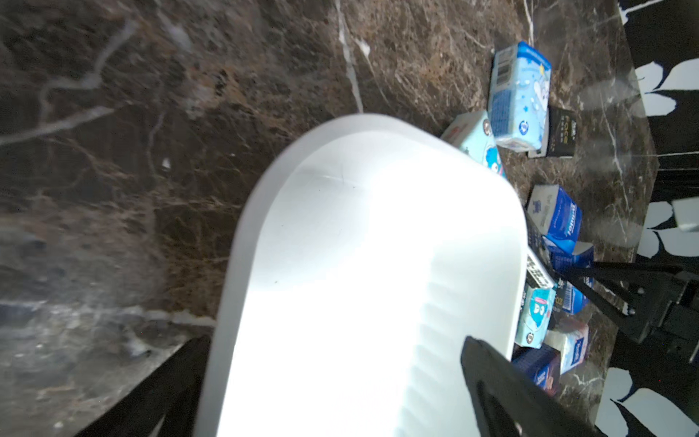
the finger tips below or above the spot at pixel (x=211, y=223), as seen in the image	below
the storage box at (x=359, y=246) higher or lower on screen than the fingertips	higher
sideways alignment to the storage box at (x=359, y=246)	10 mm right
